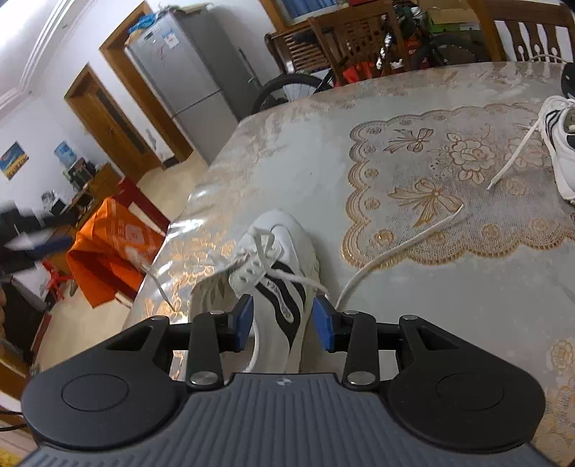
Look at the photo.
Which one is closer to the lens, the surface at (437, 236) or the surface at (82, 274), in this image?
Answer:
The surface at (437, 236)
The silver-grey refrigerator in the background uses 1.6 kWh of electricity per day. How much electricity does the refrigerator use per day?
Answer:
1.6 kWh
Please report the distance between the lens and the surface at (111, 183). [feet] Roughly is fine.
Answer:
Approximately 11ft
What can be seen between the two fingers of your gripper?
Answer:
A white and black object with loose white strips
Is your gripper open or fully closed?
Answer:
Open
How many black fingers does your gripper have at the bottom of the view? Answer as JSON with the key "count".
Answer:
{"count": 2}
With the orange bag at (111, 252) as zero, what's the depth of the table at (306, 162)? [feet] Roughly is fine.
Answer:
Approximately -1ft
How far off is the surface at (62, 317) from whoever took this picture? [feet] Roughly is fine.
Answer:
Approximately 7ft
